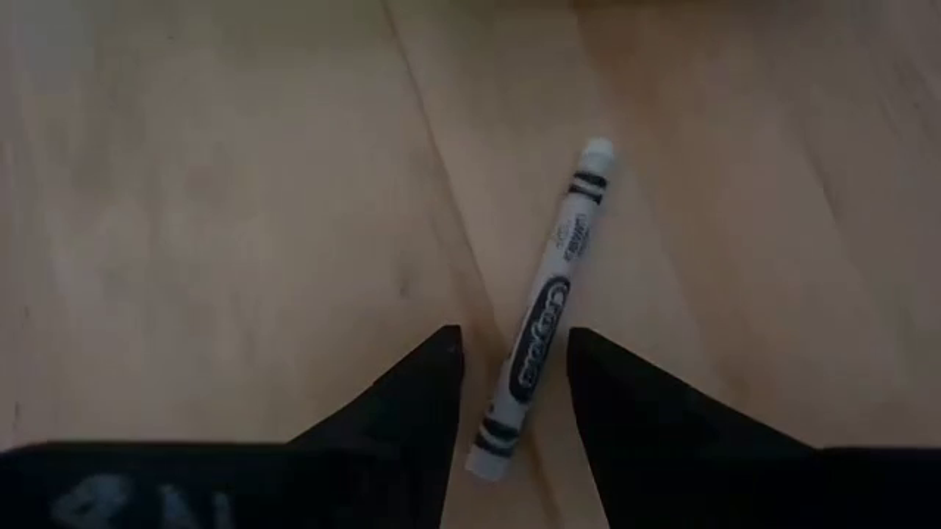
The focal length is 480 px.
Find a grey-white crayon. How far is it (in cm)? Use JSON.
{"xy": [555, 300], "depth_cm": 10.4}
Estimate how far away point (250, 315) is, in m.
0.10
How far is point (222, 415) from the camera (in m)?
0.10
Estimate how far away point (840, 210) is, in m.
0.11
